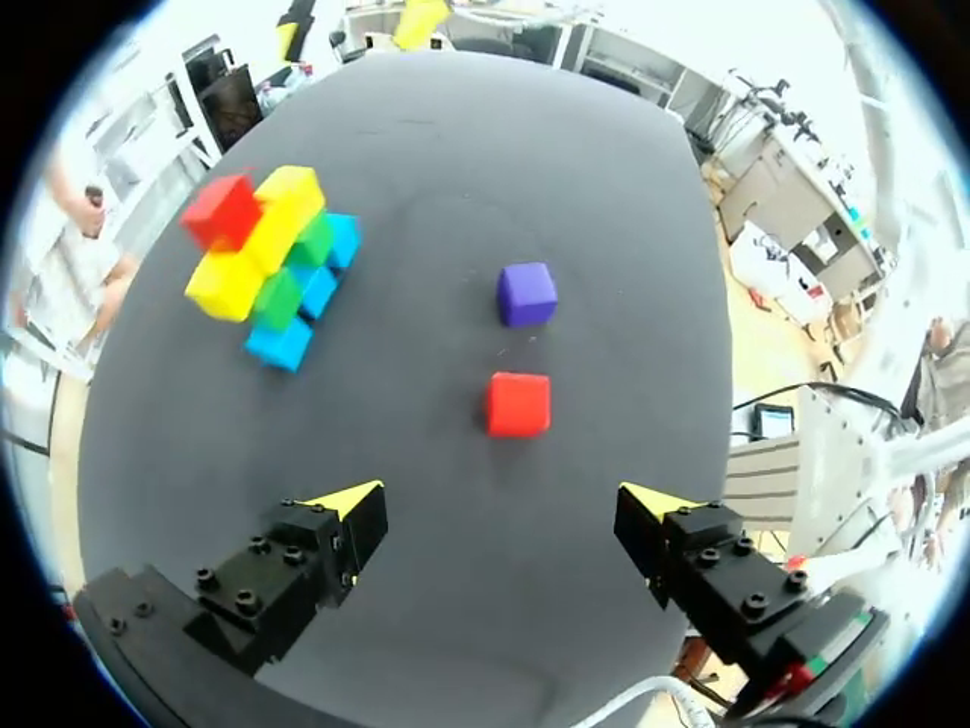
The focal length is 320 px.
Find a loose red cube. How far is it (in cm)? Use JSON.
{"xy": [519, 405], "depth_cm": 17.1}
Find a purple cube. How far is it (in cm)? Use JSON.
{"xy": [528, 294], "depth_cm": 19.1}
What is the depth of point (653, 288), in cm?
24.8
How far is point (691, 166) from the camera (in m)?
0.347
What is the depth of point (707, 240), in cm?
28.8
